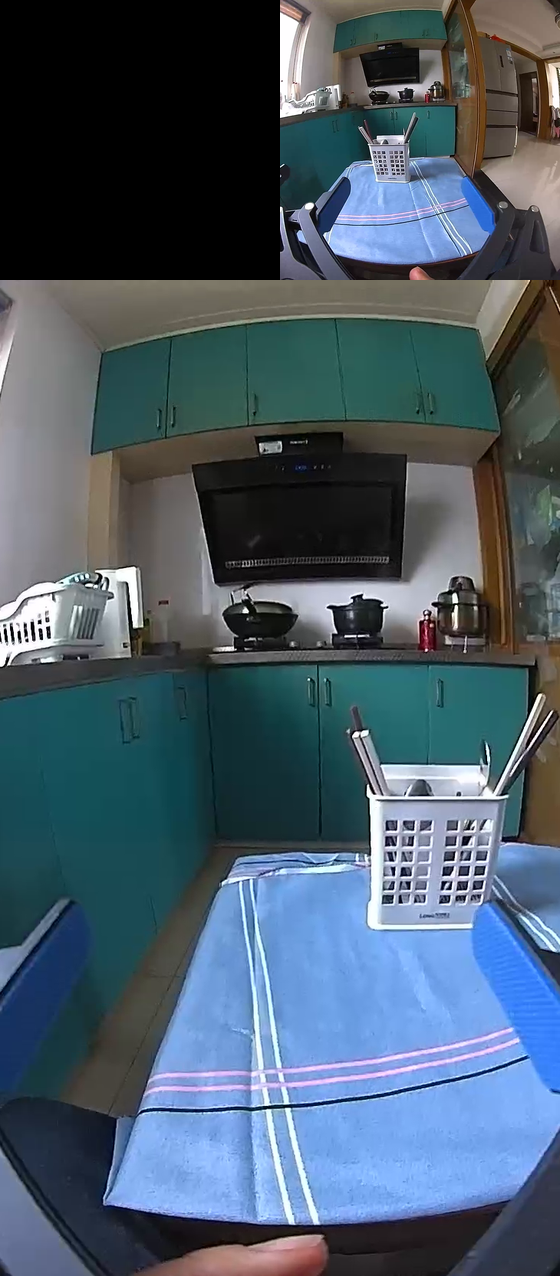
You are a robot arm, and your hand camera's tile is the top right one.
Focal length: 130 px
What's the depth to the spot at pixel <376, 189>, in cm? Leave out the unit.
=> 44.3
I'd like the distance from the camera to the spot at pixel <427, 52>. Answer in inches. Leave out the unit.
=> 79.1
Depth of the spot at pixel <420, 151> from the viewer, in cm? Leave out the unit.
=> 188.3
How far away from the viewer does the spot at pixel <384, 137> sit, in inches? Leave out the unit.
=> 20.0
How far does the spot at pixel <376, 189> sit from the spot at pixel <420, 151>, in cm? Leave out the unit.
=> 145.0
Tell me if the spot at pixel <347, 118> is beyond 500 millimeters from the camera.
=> yes
